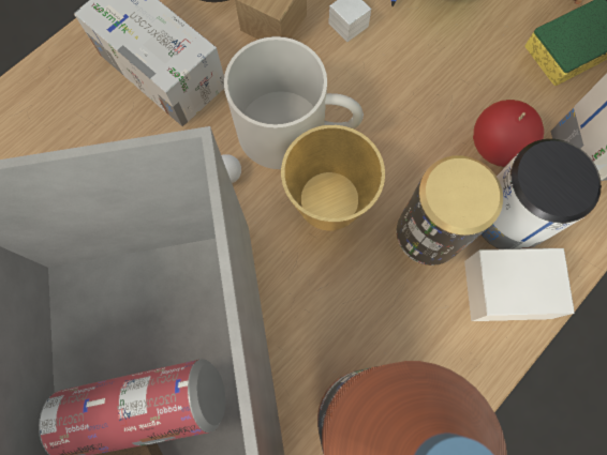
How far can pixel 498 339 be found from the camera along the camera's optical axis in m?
0.501

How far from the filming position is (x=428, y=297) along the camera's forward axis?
0.512 metres

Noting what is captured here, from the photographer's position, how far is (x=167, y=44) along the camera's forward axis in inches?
20.07

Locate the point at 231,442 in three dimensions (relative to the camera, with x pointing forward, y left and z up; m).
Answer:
(0.475, 0.064, -0.190)

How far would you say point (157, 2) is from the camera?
523mm

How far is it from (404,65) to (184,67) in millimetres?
238

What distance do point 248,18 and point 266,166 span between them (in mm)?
160

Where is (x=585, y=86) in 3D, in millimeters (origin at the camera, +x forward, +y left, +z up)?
(575, -308, 155)

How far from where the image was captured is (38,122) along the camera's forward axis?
1.856ft

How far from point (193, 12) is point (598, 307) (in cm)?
129.8

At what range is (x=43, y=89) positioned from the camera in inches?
22.70

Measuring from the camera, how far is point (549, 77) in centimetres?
57.3

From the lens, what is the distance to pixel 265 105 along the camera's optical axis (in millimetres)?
566

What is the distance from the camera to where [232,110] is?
476mm

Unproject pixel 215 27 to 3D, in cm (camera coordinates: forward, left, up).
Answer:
(59.7, 9.8, 22.3)
